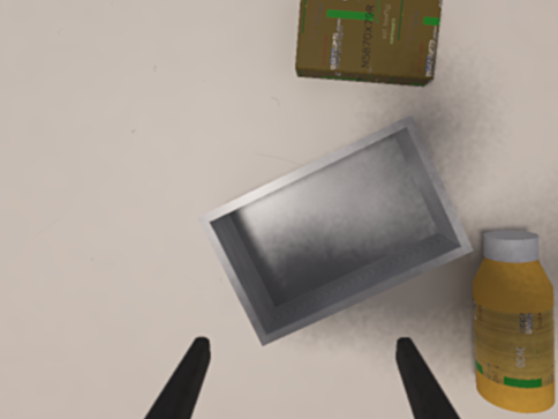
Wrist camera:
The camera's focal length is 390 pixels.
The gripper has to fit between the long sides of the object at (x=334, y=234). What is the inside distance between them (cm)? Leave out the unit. 7.1
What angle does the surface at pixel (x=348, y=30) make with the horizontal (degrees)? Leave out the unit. 0
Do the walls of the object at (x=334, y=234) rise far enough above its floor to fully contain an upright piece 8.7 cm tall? No.
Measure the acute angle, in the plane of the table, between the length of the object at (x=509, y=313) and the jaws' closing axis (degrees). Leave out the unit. 86
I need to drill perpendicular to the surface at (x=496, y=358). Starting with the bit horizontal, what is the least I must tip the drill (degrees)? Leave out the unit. 41
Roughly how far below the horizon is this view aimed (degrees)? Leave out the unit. 81
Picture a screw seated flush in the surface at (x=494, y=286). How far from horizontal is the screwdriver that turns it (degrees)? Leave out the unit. 34
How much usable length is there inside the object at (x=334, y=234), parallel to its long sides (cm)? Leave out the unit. 11.9
